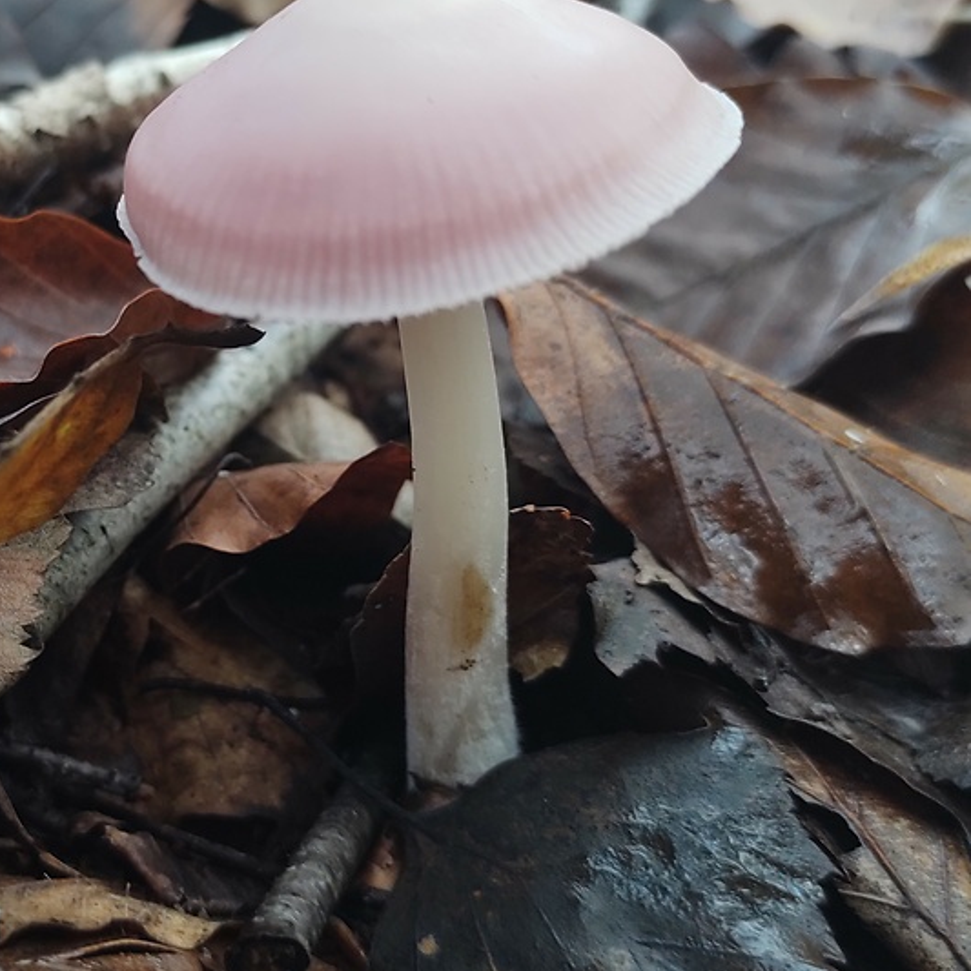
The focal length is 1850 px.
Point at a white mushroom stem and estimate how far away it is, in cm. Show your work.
Pixel: (454, 551)
Edges: (450, 310), (461, 784)
Apparent size = √((461 - 450)² + (784 - 310)²) = 474 px
True size ≈ 3.8 cm
Depth = focal length · true size / apparent size = 1850 · 3.8 / 474 = 14.8 cm
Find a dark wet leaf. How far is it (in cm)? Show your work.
Pixel: (611, 917)
Edges: (376, 944), (818, 895)
Apparent size = √((818 - 376)² + (944 - 895)²) = 445 px
True size ≈ 3.3 cm
Depth = focal length · true size / apparent size = 1850 · 3.3 / 445 = 13.7 cm
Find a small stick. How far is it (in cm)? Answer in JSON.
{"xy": [305, 897], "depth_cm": 13.9}
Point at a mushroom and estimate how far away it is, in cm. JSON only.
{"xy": [419, 232], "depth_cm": 11.6}
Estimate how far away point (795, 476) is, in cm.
16.0
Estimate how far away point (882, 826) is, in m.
0.144
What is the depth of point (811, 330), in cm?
18.7
